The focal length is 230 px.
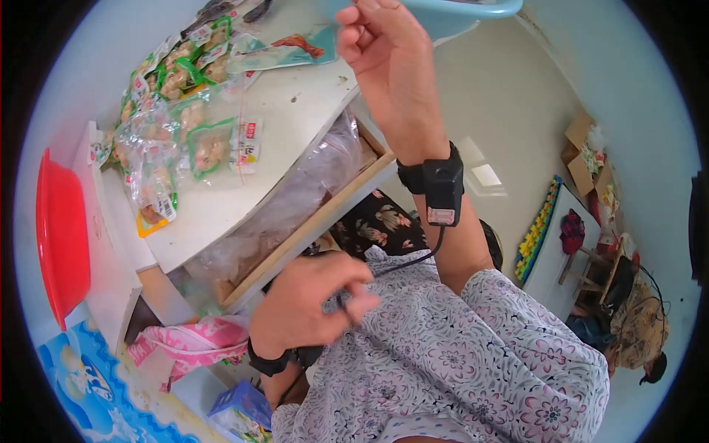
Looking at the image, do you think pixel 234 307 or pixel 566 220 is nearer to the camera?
pixel 234 307

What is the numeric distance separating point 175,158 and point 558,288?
148.5 cm

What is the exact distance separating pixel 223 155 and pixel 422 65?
252 mm

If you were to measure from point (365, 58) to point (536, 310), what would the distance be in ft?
0.964

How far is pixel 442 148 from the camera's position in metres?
0.188

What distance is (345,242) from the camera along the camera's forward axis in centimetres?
48.3

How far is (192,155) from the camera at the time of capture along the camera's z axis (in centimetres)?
24.7

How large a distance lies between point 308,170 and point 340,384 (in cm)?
31.9

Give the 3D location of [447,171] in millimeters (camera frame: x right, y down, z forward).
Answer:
(66, -44, 163)

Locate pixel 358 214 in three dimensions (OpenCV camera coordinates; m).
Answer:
(-0.006, -0.027, 0.424)

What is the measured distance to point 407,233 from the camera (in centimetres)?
42.2

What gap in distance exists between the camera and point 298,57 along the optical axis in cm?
24.6

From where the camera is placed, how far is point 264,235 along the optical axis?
0.387 metres

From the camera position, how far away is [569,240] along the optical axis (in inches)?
30.77

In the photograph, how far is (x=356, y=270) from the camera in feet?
0.665

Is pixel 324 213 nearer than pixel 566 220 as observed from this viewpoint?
Yes

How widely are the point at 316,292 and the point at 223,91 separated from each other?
30.6 centimetres

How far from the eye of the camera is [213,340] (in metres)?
0.274

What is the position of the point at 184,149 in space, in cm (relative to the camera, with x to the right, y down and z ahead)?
(-27.2, -12.2, 25.4)

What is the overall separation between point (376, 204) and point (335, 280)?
250 mm
